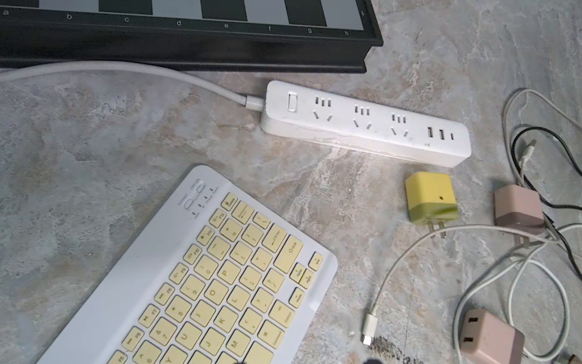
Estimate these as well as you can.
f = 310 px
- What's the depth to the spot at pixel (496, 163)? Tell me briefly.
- Somewhere near 366 millimeters.
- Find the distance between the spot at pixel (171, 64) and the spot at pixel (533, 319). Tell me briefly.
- Roughly 436 millimeters in a straight line.
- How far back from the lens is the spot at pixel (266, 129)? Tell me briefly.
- It's about 303 millimeters away.
